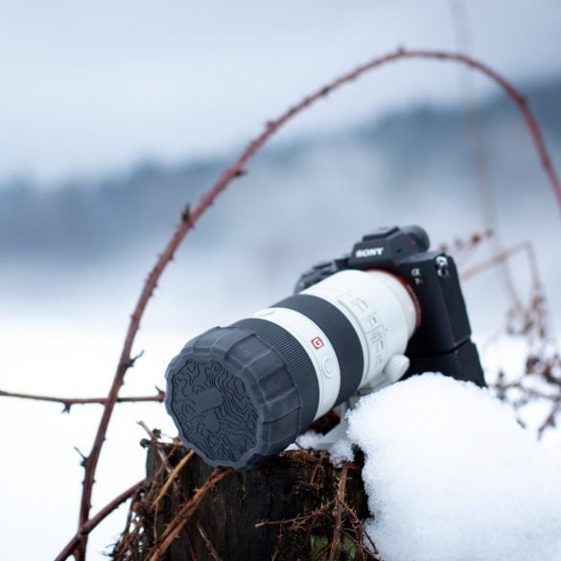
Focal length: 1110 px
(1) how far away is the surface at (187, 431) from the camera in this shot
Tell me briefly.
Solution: Measured from the camera, the surface at (187, 431) is 83.4 centimeters away.
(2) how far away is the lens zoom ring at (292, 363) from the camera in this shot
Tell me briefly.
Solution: Measured from the camera, the lens zoom ring at (292, 363) is 81.9 centimeters away.
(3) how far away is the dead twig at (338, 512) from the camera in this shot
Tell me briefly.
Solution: Measured from the camera, the dead twig at (338, 512) is 81.7 centimeters away.
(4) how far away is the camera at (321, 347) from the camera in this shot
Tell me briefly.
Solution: Measured from the camera, the camera at (321, 347) is 86.2 centimeters away.
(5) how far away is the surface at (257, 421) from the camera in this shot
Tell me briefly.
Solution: Measured from the camera, the surface at (257, 421) is 79.5 centimeters away.
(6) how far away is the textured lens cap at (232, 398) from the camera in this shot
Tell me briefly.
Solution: Measured from the camera, the textured lens cap at (232, 398) is 80.5 centimeters away.
